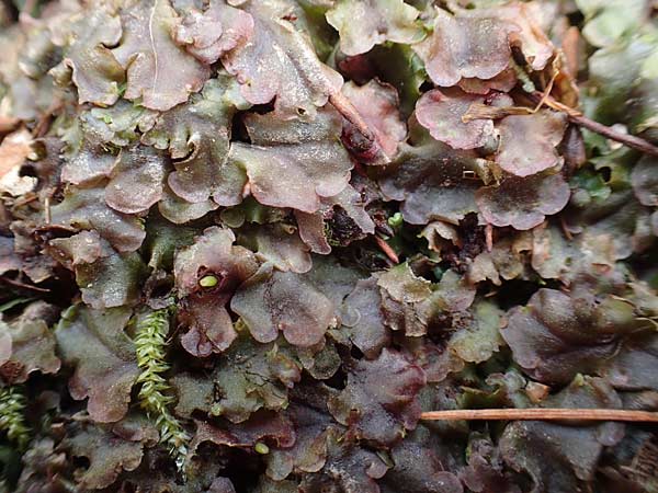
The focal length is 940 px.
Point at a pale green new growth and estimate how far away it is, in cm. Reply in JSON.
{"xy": [157, 382], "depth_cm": 10.2}
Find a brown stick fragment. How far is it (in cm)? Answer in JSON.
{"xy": [359, 132], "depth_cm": 10.7}
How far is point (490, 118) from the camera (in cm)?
10.7
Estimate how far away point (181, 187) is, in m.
0.103
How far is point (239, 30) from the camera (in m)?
0.105
